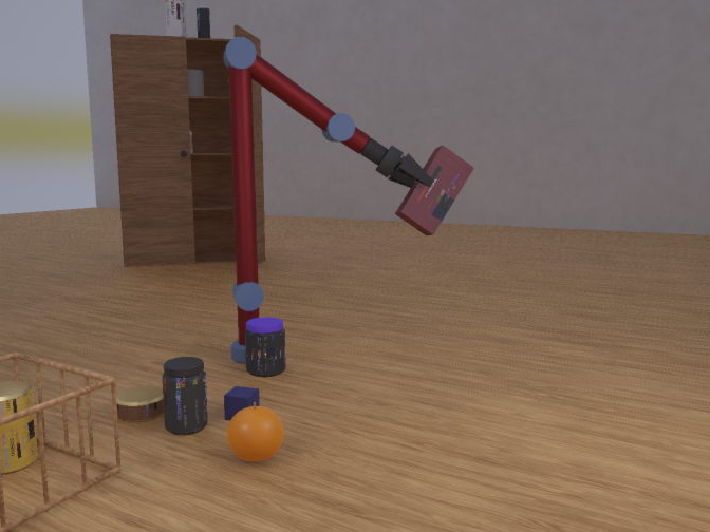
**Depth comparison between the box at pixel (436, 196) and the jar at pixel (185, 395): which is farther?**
box

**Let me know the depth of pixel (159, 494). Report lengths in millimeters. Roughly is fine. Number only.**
772

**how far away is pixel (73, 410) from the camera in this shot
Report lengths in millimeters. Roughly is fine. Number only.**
1033

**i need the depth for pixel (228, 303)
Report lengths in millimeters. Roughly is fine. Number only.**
1840

